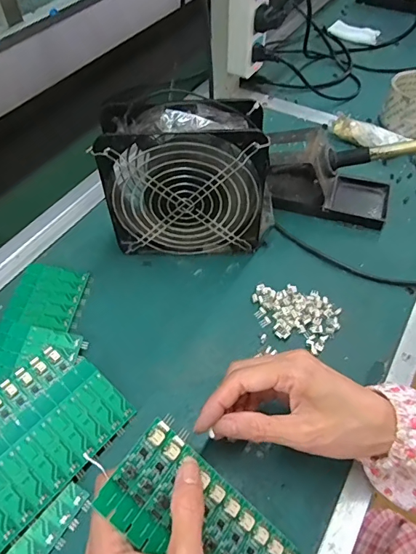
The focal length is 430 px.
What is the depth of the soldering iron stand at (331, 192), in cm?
48.7
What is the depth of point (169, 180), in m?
0.389
